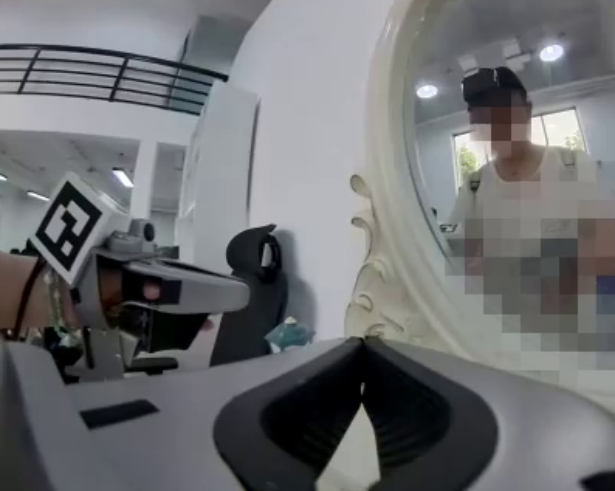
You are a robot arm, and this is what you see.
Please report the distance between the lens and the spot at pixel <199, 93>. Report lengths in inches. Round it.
127 inches
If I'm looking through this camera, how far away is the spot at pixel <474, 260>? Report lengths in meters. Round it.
0.21 meters
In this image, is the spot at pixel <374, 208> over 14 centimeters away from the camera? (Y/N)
Y
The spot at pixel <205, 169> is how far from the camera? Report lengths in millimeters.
1105 millimeters
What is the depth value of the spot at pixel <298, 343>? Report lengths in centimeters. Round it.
37 centimeters
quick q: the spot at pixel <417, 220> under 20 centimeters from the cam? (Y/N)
N
